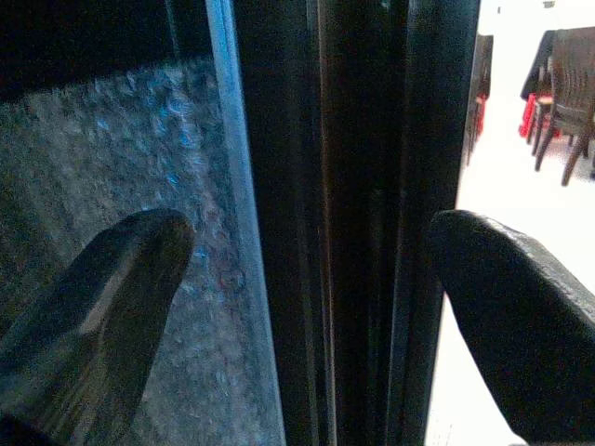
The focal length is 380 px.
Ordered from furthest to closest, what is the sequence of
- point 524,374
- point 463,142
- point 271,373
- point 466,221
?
point 271,373 > point 463,142 > point 466,221 > point 524,374

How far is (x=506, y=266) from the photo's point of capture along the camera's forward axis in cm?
7.1

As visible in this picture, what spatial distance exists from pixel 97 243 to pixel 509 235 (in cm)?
8.1

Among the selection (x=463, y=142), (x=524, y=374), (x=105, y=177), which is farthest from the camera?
(x=105, y=177)

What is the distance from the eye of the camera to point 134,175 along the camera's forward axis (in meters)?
0.127

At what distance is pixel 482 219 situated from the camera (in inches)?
3.26

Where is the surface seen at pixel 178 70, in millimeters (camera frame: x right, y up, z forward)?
(-33, 41, 105)

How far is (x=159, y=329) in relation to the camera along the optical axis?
0.079 metres

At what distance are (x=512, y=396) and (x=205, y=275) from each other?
10.3cm

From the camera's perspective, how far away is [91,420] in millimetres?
55

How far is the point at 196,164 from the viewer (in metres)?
0.117

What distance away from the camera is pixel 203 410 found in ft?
0.569

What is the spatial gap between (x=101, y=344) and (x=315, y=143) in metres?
0.079

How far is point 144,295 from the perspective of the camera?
71mm

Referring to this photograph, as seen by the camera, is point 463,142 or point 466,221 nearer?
point 466,221

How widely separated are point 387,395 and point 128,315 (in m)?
0.138

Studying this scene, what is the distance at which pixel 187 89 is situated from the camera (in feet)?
0.350

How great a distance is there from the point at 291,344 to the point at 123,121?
0.101 m

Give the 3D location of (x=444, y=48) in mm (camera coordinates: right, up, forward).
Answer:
(41, 47, 103)

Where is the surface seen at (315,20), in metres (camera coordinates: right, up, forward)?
(0.005, 0.052, 0.098)

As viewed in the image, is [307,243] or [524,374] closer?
[524,374]

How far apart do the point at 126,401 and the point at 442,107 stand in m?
0.105

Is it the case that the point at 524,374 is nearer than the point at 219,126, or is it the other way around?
the point at 524,374
